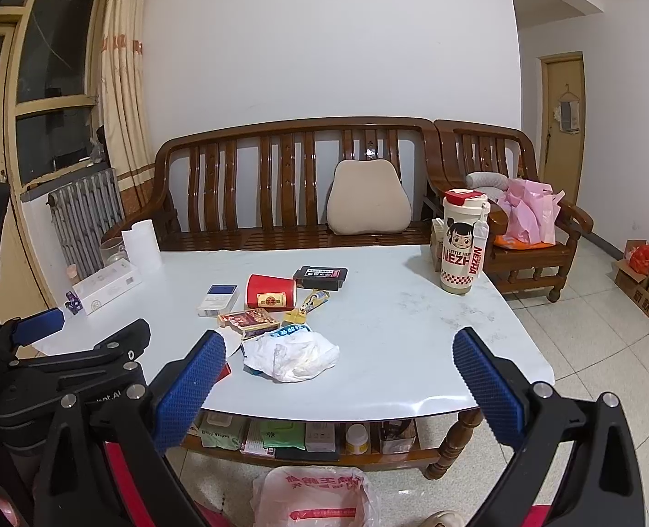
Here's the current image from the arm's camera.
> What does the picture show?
A living room with a cluttered white-topped table in front of a brown wooden bench and armchair, with dark gripper arms with blue pads in the foreground.
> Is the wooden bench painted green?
No, it's brown.
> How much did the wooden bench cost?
Can't tell from the photo.
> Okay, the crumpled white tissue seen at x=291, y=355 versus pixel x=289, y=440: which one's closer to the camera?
crumpled white tissue seen at x=291, y=355
